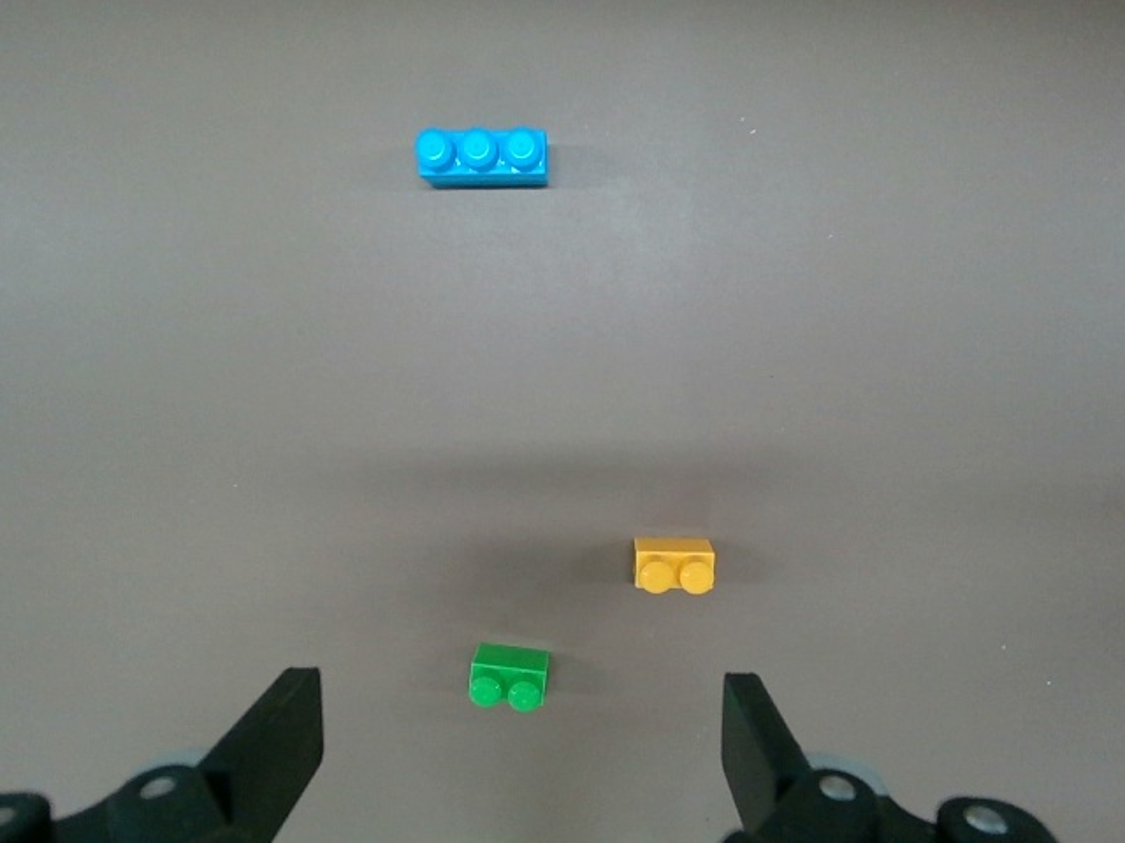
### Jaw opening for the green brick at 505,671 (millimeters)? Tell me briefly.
The green brick at 505,671 is roughly 61 mm across.

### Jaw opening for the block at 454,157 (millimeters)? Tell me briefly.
The block at 454,157 is roughly 43 mm across.

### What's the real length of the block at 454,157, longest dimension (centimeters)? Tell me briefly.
The overall length of the block at 454,157 works out to 9.4 cm.

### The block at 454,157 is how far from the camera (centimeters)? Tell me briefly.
Looking through the camera, the block at 454,157 is about 49.5 cm away.

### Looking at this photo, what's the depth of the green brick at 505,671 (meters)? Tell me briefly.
The green brick at 505,671 lies at roughly 0.560 m from the camera.

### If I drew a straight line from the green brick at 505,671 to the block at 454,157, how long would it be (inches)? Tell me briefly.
Straight-line distance, the green brick at 505,671 to the block at 454,157: 15.9 in.

